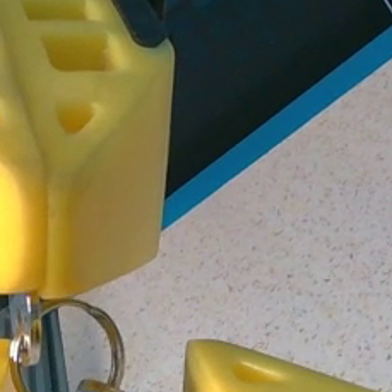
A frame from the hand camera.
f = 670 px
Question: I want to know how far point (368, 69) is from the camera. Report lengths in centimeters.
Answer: Depth: 75cm.

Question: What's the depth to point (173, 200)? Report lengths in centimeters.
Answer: 78cm or so.

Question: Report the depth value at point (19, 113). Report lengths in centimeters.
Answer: I'd estimate 8cm.

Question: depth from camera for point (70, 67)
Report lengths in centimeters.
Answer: I'd estimate 9cm.

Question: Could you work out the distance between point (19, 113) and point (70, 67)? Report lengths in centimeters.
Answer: Looks like 2cm.

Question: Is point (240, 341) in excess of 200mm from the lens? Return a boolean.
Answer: true

